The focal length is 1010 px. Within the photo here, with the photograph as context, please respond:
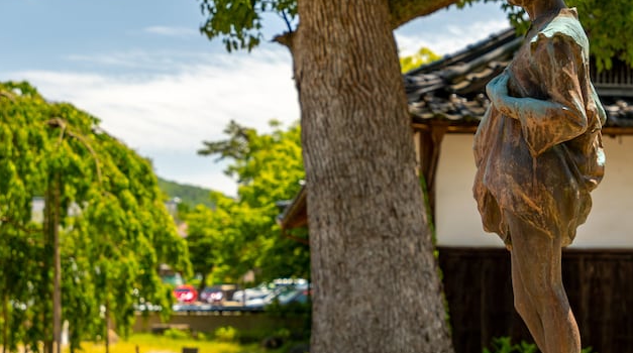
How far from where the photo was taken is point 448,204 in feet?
38.6

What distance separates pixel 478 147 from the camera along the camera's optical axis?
4.67m

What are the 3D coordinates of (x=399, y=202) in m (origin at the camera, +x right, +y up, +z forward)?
(0.79, -0.25, 9.63)

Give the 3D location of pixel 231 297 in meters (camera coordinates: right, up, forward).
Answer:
(-4.90, -6.97, 58.09)

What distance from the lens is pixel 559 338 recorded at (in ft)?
14.2

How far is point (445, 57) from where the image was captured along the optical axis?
42.1 feet

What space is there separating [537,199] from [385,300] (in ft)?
17.5

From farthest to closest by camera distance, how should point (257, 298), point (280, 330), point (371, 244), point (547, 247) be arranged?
point (257, 298) → point (280, 330) → point (371, 244) → point (547, 247)

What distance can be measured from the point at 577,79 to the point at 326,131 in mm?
5626

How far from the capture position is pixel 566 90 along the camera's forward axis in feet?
13.6

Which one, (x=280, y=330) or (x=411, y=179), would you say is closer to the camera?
(x=411, y=179)

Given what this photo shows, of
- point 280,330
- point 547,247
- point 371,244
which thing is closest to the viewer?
point 547,247

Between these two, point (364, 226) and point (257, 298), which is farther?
point (257, 298)

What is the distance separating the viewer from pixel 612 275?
12.0 metres

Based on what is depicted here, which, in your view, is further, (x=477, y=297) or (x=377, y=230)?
(x=477, y=297)

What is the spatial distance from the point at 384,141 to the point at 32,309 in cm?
927

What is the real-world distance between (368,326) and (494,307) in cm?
283

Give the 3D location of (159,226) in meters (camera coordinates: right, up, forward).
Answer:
(-2.61, -0.83, 16.66)

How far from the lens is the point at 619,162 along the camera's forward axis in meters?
12.1

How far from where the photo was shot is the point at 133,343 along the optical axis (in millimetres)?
28808

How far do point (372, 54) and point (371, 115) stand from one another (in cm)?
60

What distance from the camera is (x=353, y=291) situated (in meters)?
9.53

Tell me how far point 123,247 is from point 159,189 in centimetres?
229
